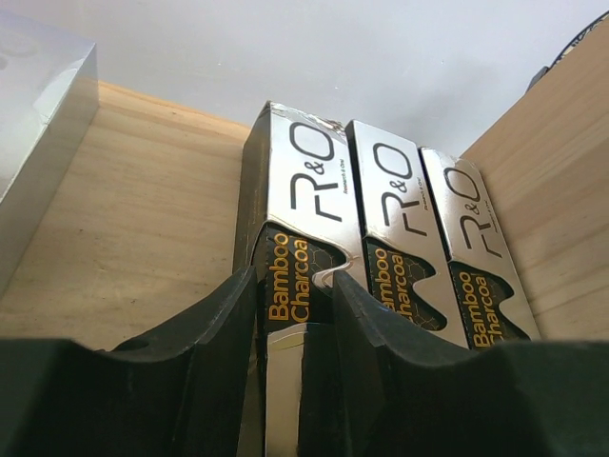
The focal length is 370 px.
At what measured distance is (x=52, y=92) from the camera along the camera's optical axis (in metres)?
0.15

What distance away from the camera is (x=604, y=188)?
0.555 feet

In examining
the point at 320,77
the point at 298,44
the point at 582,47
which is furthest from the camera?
the point at 320,77

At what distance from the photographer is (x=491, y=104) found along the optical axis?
58.4 cm

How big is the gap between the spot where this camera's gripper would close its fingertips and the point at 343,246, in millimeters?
27

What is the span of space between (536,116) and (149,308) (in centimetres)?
23.3

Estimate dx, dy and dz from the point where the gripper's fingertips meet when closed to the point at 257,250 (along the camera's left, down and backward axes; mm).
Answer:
(15, -10, -4)

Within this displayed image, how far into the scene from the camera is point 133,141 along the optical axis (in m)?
0.20

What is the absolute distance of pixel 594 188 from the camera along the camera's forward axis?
0.570ft

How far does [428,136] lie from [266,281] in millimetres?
555

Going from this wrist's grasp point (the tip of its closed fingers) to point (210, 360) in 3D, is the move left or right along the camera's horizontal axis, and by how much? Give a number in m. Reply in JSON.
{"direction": "left", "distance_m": 0.017}

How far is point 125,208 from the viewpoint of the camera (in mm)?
177

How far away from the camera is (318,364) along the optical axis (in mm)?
127

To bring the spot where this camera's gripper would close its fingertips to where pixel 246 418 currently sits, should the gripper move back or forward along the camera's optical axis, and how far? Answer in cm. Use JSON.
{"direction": "back", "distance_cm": 3.1}

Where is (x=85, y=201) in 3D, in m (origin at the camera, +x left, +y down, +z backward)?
(0.098, -0.014, -0.171)

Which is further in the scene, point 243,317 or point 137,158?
point 137,158

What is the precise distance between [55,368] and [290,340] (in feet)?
0.33

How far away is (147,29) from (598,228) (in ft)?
1.29

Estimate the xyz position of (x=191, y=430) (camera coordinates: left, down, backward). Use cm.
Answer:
(1.9, 3.6, -6.7)

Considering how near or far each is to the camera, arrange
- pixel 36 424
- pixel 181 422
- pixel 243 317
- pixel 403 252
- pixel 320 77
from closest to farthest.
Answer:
1. pixel 36 424
2. pixel 181 422
3. pixel 243 317
4. pixel 403 252
5. pixel 320 77

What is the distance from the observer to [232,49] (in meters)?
0.39

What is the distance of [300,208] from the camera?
0.16 m

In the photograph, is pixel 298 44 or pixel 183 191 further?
pixel 298 44

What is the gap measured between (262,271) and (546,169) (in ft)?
0.55

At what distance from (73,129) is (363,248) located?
145 millimetres

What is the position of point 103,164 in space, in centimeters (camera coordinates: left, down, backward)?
(9.7, -3.4, -18.5)

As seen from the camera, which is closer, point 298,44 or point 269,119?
point 269,119
